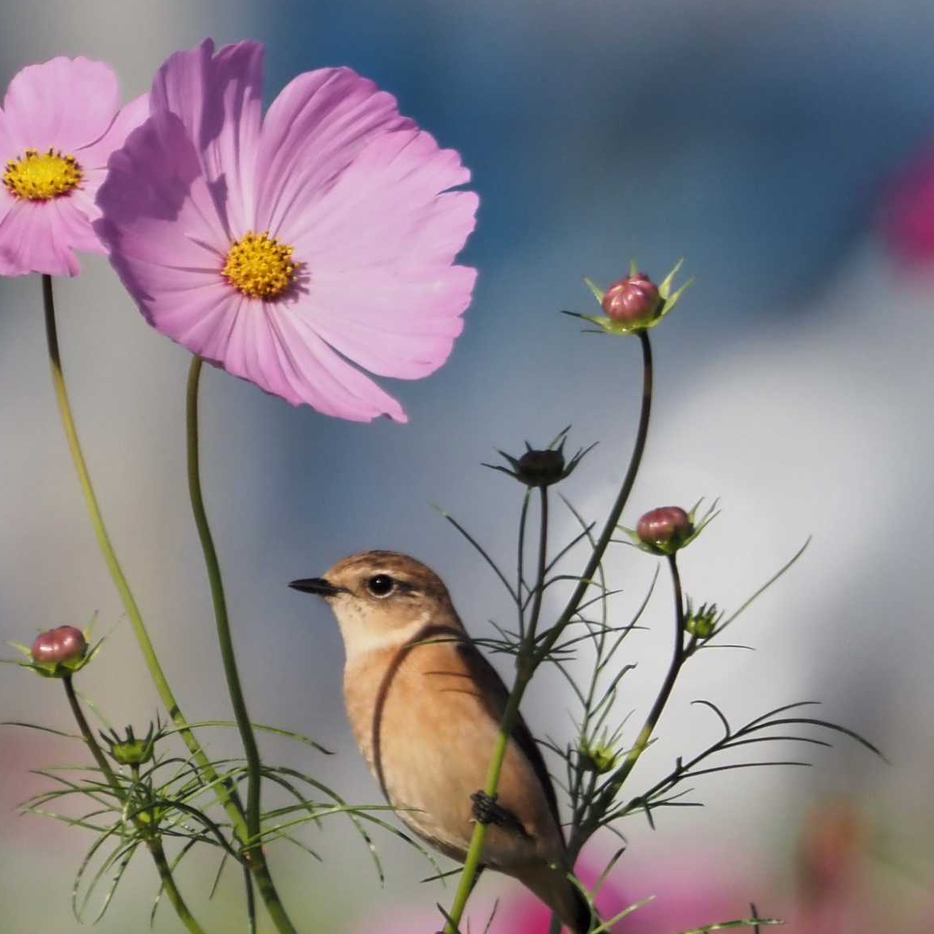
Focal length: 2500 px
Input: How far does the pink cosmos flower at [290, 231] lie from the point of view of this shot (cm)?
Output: 50.4 centimetres
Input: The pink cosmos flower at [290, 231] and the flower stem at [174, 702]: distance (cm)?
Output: 10.1 centimetres
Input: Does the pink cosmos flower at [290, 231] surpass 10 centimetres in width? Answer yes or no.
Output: No
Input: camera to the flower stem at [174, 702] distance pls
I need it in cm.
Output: 47.3 centimetres
